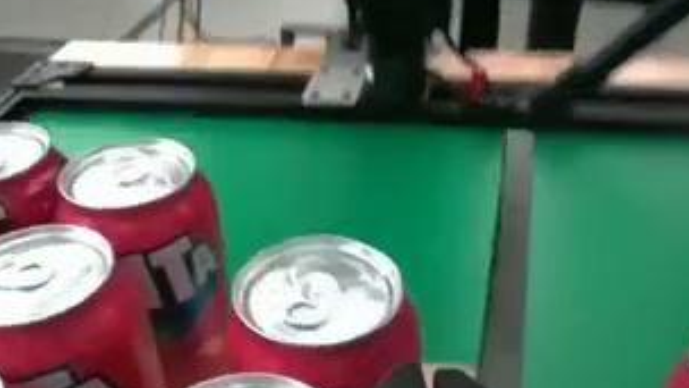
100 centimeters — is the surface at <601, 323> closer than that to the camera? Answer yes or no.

yes

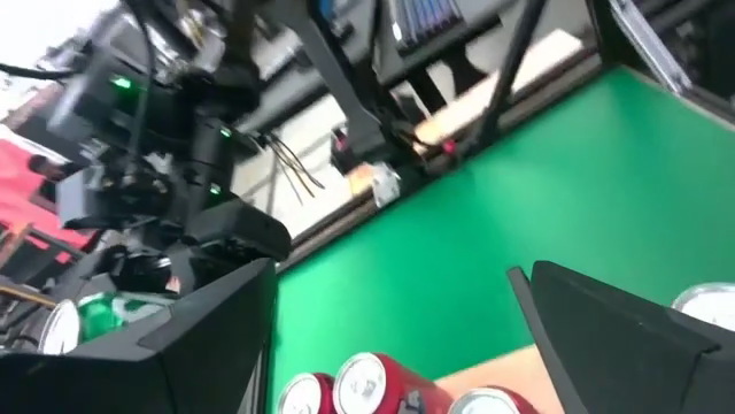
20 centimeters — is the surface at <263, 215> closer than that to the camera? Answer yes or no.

no

